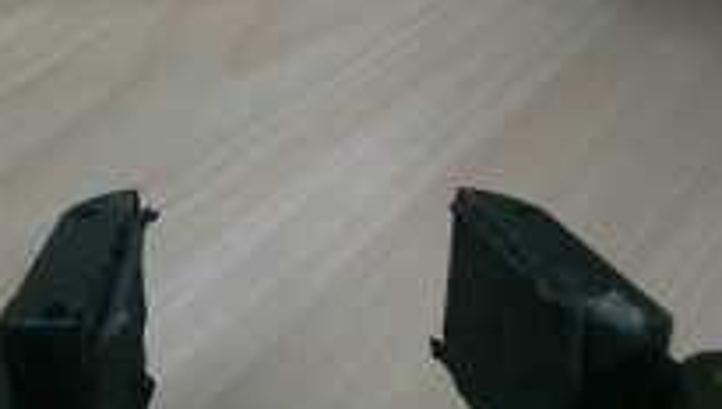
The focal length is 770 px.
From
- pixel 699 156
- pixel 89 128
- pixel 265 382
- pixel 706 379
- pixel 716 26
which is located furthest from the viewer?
pixel 716 26

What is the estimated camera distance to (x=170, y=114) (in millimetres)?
166

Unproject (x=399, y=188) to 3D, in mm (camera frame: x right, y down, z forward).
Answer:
(8, -3, 169)

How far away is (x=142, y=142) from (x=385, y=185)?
0.054 m

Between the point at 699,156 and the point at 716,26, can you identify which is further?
the point at 716,26

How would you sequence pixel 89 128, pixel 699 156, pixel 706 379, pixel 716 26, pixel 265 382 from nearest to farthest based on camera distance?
pixel 706 379, pixel 265 382, pixel 89 128, pixel 699 156, pixel 716 26

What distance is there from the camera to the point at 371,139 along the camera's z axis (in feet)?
0.573

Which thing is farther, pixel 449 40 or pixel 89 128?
pixel 449 40

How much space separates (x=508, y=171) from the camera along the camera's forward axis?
0.177 m

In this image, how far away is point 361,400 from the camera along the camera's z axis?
0.467 feet

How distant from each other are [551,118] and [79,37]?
114 millimetres

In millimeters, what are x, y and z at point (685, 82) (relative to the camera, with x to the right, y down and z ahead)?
(80, -31, 208)

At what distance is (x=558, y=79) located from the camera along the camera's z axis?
0.198m

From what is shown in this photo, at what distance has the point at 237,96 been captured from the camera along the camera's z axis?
17.3 cm

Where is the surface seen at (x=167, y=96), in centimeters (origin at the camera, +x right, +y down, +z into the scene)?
(-4.4, -2.4, 16.9)

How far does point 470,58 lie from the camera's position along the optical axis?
0.196 metres

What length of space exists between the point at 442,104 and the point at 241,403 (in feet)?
0.284

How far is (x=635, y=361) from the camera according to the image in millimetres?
75

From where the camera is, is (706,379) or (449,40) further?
(449,40)

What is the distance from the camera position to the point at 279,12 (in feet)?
0.624

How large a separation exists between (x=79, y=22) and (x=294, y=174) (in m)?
0.066

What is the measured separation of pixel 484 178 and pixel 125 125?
8.0 cm

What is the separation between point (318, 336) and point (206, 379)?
0.023 meters
